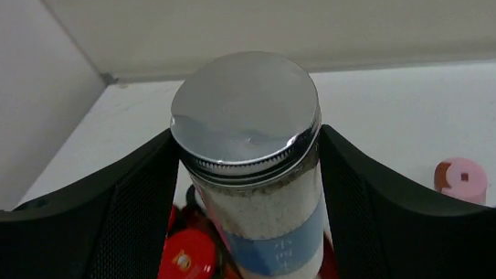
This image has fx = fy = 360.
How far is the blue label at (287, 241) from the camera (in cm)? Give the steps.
Real span ≈ 4.5 cm
Opposite edges: (235, 260), (323, 228)
Span in pixels = sqrt((323 - 235)^2 + (260 - 228)^2) = 94 px
Distance from the camera = focal length * real span / span in pixels = 360 * 4.5 / 94 = 17.2 cm
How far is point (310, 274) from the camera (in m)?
0.19
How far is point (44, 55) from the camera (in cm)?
84.2
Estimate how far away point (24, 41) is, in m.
0.80
